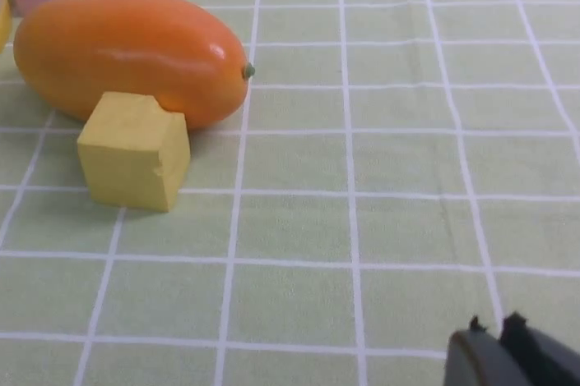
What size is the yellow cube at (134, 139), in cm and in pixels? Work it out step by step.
Physical span ≈ 4.9 cm
Opposite edges: (125, 207), (141, 94)
Span in pixels = √((141 - 125)² + (207 - 94)²) = 114 px
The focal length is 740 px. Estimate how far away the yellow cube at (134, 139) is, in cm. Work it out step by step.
Depth = focal length × physical span / span in pixels = 740 × 4.9 / 114 = 31.8 cm
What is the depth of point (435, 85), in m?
0.368
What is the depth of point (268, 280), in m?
0.290
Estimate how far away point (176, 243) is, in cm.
30.8
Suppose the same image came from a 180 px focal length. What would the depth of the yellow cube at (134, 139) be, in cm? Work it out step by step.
Depth = focal length × physical span / span in pixels = 180 × 4.9 / 114 = 7.7 cm
